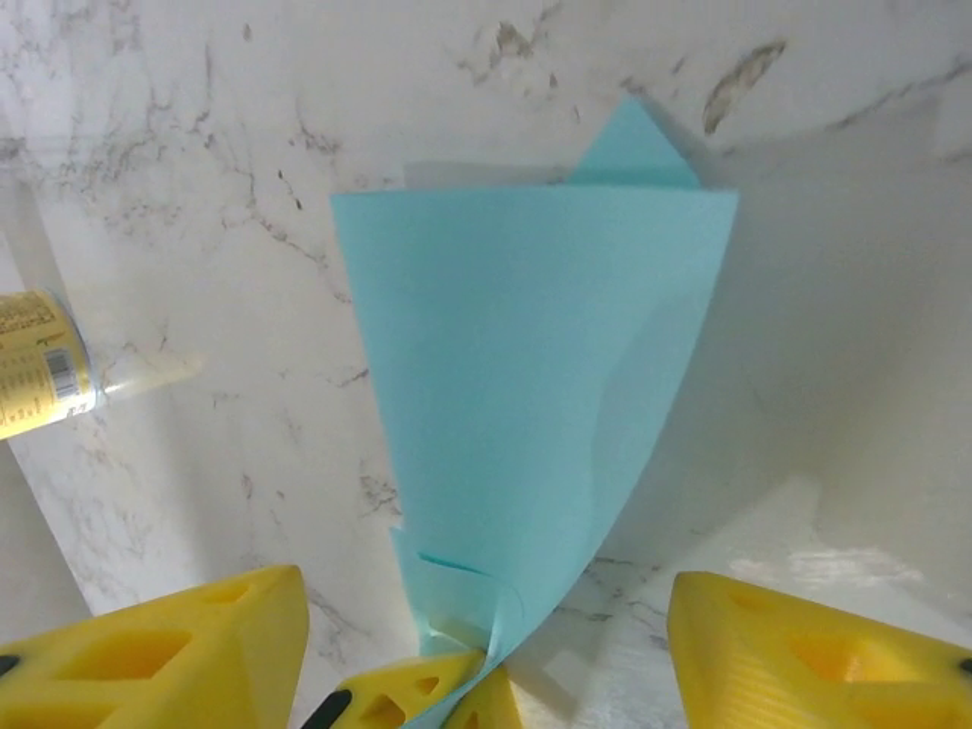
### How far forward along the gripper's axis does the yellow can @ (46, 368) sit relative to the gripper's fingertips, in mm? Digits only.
209

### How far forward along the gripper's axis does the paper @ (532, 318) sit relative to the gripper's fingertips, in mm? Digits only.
46

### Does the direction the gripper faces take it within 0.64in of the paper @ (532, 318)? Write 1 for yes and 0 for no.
0

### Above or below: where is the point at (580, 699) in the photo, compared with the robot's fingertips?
below

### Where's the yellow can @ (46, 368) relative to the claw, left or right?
left

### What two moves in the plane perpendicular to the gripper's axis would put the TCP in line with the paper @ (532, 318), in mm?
8 right; 30 up

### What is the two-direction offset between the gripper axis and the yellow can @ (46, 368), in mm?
232 left; 56 down

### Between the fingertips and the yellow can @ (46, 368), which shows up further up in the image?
the yellow can @ (46, 368)

